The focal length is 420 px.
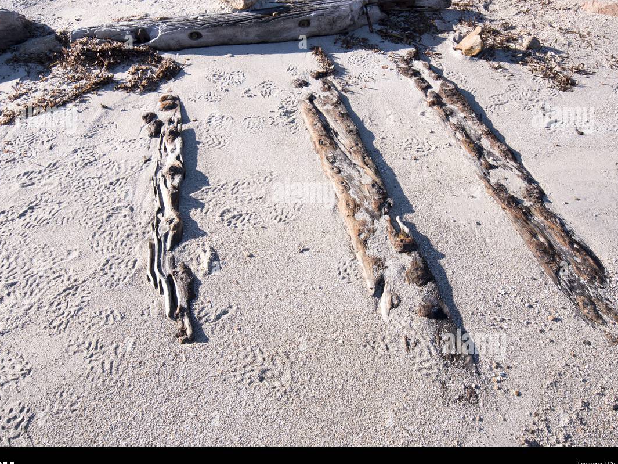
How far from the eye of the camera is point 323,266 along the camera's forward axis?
12.5 feet

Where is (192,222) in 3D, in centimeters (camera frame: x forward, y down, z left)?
(416, -9, 114)

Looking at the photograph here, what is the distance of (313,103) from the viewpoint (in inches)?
211

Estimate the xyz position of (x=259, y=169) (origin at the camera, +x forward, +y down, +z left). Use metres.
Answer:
(4.64, -0.69, 0.55)

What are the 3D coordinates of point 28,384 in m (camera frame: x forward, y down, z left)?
(3.16, 1.13, 2.09)

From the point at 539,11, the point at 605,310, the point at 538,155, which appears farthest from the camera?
the point at 539,11

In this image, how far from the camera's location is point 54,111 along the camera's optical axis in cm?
540

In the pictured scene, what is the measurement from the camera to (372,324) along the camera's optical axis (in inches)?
135

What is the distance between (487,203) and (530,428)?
2129 millimetres

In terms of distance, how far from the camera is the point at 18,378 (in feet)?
10.5

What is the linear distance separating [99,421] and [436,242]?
3.07m

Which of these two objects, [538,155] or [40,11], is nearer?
[538,155]

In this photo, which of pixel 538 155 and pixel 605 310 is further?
pixel 538 155

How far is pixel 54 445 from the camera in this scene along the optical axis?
2.89 metres

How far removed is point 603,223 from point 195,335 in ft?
12.7

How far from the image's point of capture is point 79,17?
23.1 feet

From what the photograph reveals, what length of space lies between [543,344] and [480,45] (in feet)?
14.3

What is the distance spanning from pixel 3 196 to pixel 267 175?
111 inches

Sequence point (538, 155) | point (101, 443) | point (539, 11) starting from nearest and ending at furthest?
point (101, 443) → point (538, 155) → point (539, 11)

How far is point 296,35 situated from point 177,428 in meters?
5.60

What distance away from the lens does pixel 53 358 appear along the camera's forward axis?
3.28 m

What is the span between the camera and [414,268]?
366 centimetres

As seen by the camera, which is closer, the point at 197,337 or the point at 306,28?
the point at 197,337
